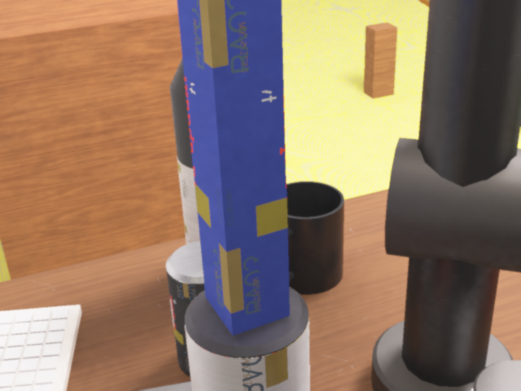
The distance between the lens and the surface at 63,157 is 2003 millimeters.
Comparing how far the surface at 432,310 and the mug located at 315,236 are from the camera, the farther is the mug located at 315,236.
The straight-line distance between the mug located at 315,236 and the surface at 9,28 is 1397 millimeters.
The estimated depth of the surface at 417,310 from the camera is 607 millimeters.
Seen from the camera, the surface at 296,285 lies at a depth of 799 millimeters.
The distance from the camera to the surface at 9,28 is 1872 millimeters.
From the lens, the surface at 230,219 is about 372 millimeters away.
